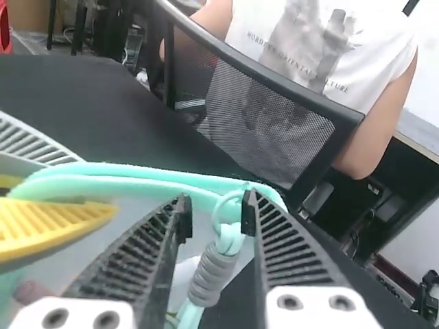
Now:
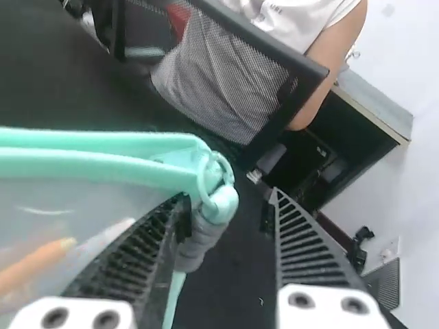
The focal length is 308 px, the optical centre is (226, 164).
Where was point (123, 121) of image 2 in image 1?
[177, 163]
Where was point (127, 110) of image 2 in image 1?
[180, 153]
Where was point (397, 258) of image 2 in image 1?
out of view
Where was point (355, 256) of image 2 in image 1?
[425, 303]
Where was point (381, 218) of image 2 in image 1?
out of view
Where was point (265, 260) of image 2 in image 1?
hidden
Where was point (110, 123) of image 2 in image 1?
[167, 165]
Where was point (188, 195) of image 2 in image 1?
moved
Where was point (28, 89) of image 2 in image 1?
[101, 139]
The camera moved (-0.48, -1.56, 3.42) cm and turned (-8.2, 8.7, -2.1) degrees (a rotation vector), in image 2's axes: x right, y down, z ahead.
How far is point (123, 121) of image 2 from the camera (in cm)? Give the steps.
Match in image 1: (177, 163)
Lens distortion: small
Without the rotation = (177, 163) rotated by (8.2, -8.7, 2.1) degrees = (127, 115)
Parallax in y = 115 - 121 = -6 px, too small to triangulate
Depth by eye ≈ 43.1 cm
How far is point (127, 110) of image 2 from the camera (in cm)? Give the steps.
Match in image 1: (180, 153)
Lens distortion: small
Without the rotation = (180, 153) rotated by (8.2, -8.7, 2.1) degrees = (131, 104)
Parallax in y = 104 - 110 = -6 px, too small to triangulate
Depth by eye ≈ 45.1 cm
